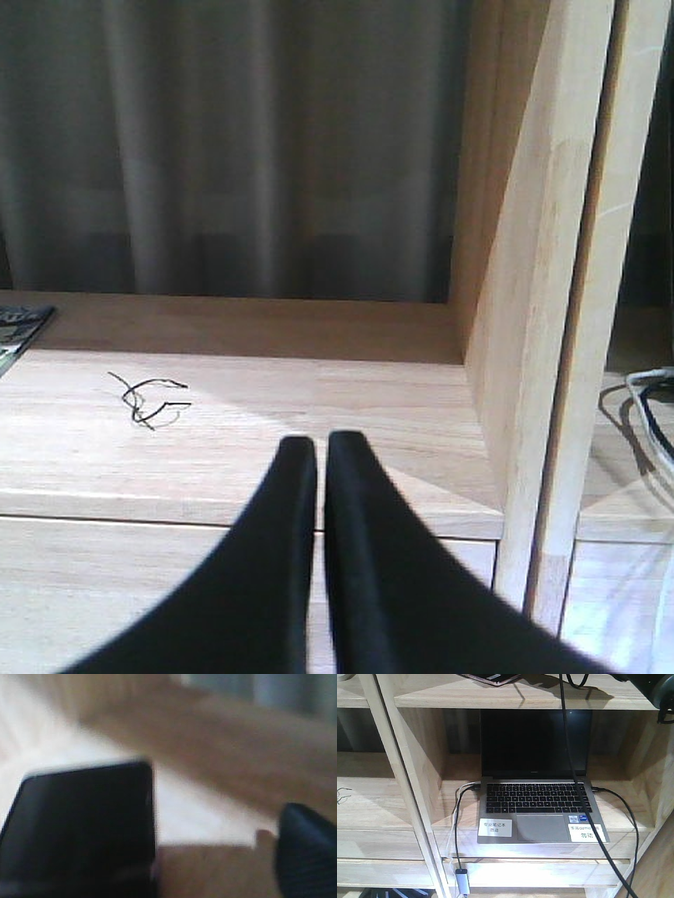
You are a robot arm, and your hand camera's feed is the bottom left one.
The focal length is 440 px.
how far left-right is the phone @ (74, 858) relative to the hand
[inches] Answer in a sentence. Centering the tool tip on the phone @ (74, 858) calls for a sideways translation of 1.0 in left.
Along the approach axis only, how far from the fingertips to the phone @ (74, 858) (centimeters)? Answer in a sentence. Along the tool axis, the phone @ (74, 858) sits beyond the tool tip by 5.7 cm.
